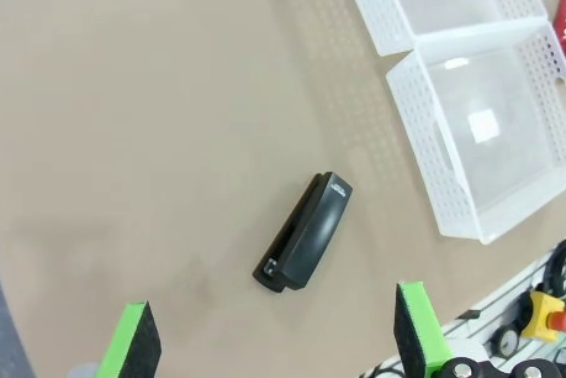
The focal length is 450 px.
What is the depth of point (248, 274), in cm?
40.6
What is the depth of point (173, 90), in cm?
41.3
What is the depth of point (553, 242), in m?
0.521
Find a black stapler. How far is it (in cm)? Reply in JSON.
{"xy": [294, 255], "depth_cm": 37.0}
